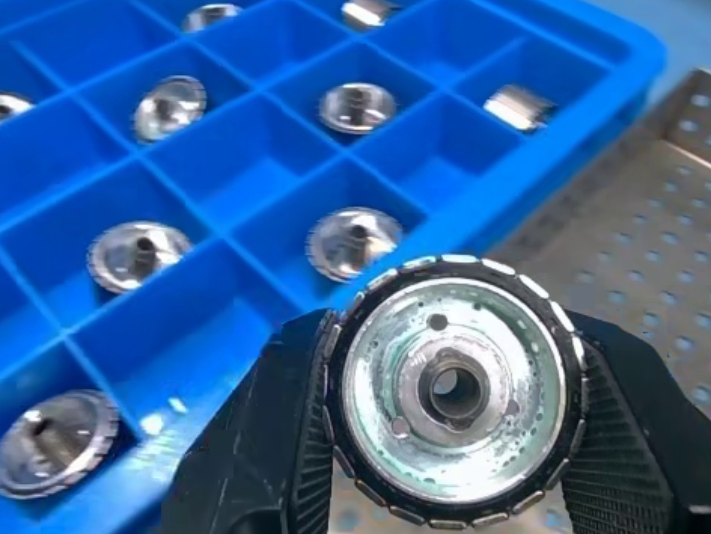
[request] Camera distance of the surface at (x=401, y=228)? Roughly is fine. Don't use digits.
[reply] Two hundred twenty-three millimetres.
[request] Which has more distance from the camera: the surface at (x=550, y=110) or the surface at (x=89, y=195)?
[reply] The surface at (x=550, y=110).
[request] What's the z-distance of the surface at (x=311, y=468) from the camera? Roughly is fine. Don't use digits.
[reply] Sixty-nine millimetres.
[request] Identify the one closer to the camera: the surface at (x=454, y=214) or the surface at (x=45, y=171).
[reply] The surface at (x=454, y=214).
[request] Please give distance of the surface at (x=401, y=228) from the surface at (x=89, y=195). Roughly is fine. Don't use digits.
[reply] One hundred fourteen millimetres.
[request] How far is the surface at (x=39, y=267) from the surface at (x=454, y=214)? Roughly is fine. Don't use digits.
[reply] One hundred fifty-one millimetres.
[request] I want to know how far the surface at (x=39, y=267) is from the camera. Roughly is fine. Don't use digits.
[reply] Two hundred nineteen millimetres.
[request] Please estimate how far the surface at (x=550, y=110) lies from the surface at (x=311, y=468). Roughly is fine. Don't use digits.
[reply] Two hundred twenty-four millimetres.
